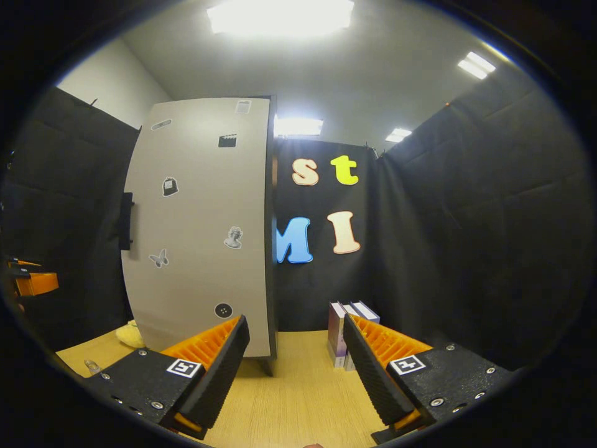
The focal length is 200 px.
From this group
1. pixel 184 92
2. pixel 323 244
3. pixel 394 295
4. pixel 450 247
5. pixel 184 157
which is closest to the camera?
pixel 184 157

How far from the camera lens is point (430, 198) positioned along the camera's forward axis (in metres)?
0.85

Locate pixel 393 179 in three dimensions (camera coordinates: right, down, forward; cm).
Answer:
(62.8, -33.6, 119.5)

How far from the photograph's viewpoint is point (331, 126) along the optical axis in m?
2.70

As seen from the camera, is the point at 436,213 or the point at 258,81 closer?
the point at 436,213

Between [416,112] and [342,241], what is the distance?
247.8 cm

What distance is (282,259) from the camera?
111.3 centimetres

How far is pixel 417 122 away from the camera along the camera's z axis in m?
2.24

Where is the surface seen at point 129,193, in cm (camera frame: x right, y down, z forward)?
(-34.8, -7.4, 29.9)

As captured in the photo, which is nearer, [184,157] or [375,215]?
[184,157]

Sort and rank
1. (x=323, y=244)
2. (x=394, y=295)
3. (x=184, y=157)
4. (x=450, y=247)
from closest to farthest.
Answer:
(x=184, y=157) < (x=450, y=247) < (x=394, y=295) < (x=323, y=244)

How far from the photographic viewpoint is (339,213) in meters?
1.24

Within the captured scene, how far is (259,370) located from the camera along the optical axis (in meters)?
0.48

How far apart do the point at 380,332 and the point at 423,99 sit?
2.90 m

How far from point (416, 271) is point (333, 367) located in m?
0.68

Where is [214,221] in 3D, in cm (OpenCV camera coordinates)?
(-16.8, -0.6, 37.8)

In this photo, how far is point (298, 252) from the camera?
113.3 cm

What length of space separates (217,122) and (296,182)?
91.6 cm

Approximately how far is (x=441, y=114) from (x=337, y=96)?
5.928ft

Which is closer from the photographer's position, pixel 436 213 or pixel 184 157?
pixel 184 157

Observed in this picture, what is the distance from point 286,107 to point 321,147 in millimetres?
1498

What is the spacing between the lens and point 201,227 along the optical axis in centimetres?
36.6

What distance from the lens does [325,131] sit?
2.87 m
